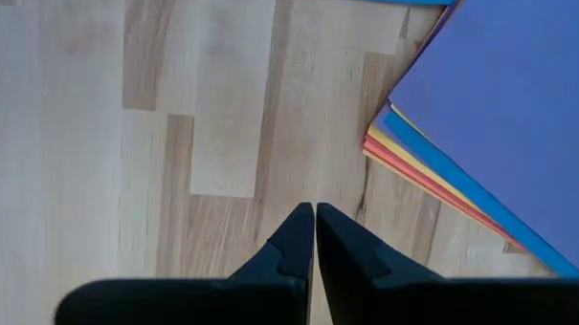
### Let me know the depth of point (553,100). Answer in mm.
244

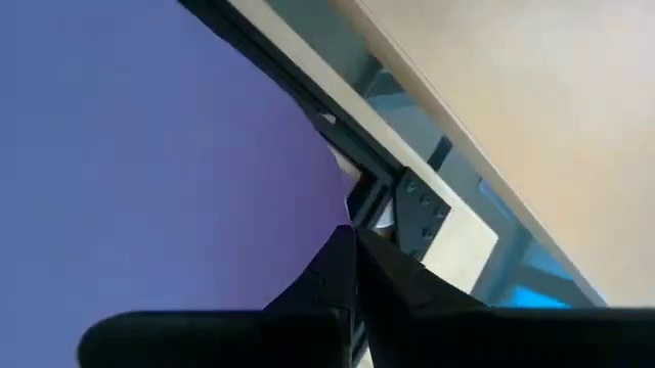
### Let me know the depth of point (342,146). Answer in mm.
229

